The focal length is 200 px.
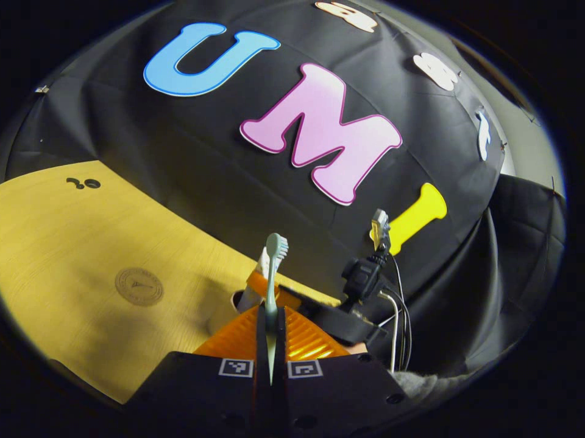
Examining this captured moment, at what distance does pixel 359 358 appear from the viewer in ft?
0.20

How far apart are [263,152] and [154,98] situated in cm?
36.1

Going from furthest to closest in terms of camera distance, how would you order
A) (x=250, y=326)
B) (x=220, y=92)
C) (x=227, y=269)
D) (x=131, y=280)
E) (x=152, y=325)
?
(x=227, y=269), (x=220, y=92), (x=131, y=280), (x=152, y=325), (x=250, y=326)

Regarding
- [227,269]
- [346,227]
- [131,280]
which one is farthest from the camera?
[346,227]

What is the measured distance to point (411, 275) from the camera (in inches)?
27.01

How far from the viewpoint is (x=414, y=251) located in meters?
0.63

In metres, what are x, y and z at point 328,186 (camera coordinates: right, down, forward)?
(0.096, -0.098, 0.506)

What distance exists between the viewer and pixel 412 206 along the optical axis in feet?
1.82

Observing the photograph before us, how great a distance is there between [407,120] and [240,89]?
47.2 cm

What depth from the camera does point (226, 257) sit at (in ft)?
1.82

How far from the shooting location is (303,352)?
75mm

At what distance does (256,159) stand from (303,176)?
13.0cm

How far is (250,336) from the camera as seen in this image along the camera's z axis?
0.289 ft

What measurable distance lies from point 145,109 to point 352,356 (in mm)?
655

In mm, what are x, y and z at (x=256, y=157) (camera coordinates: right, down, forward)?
(-87, -174, 454)

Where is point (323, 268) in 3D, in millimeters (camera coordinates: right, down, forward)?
(110, 196, 657)

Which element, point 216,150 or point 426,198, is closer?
point 216,150

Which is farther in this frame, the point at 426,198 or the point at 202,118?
the point at 426,198

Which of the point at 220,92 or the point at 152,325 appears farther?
the point at 220,92

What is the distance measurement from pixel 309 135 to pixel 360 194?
0.23 m

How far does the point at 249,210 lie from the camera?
0.54 m

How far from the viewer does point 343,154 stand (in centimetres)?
46.7

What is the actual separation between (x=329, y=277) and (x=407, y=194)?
42.7cm
